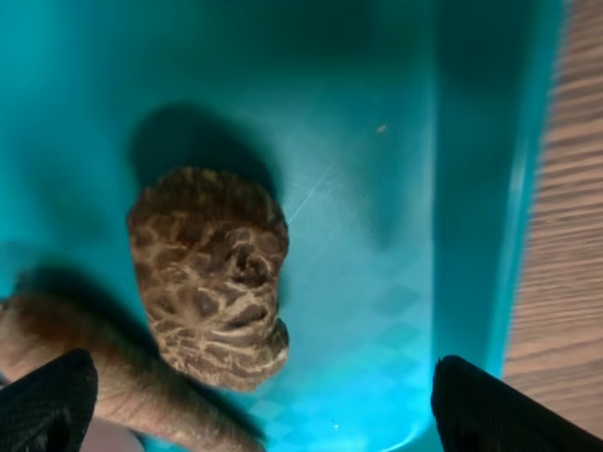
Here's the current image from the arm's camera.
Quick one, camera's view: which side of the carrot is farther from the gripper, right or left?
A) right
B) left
B
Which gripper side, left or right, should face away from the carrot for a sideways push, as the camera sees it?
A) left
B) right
B
